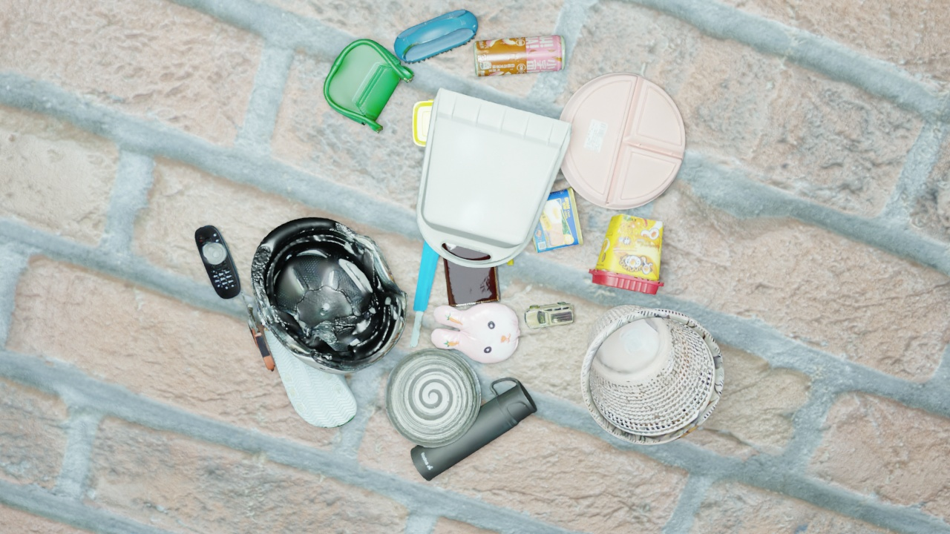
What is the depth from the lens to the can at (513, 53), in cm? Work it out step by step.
Edge pixels: (474, 58), (565, 52)
Real span across the line of sight ~ 14.9 cm
Span in the image = sqrt((565 - 474)**2 + (58 - 52)**2) = 91 px
Focal length ~ 680 px
Distance = focal length * real span / span in the image = 680 * 14.9 / 91 = 111.3 cm
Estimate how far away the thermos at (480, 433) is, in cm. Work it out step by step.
Edge pixels: (414, 465), (525, 388)
Real span across the line of sight ~ 25.1 cm
Span in the image = sqrt((525 - 414)**2 + (465 - 388)**2) = 135 px
Distance = focal length * real span / span in the image = 680 * 25.1 / 135 = 126.4 cm
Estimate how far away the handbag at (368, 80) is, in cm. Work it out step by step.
Edge pixels: (383, 46), (342, 114)
Real span across the line of sight ~ 13.2 cm
Span in the image = sqrt((383 - 342)**2 + (114 - 46)**2) = 79 px
Distance = focal length * real span / span in the image = 680 * 13.2 / 79 = 113.6 cm
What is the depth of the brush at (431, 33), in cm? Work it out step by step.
Edge pixels: (394, 52), (477, 19)
Real span across the line of sight ~ 14.4 cm
Span in the image = sqrt((477 - 394)**2 + (52 - 19)**2) = 89 px
Distance = focal length * real span / span in the image = 680 * 14.4 / 89 = 110.0 cm
